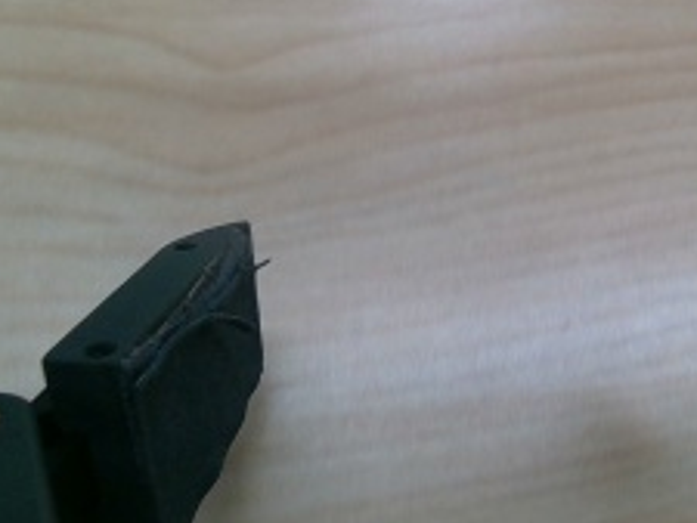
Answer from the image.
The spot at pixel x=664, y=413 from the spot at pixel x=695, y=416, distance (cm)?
About 0.6cm apart.
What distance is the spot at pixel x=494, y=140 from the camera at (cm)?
Depth: 13.5cm.
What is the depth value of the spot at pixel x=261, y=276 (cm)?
The spot at pixel x=261, y=276 sits about 12.1cm away.
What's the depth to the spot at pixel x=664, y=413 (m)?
I'd say 0.111m.
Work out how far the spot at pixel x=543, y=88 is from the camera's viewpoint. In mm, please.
141mm or so.
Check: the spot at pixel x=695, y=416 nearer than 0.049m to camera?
no
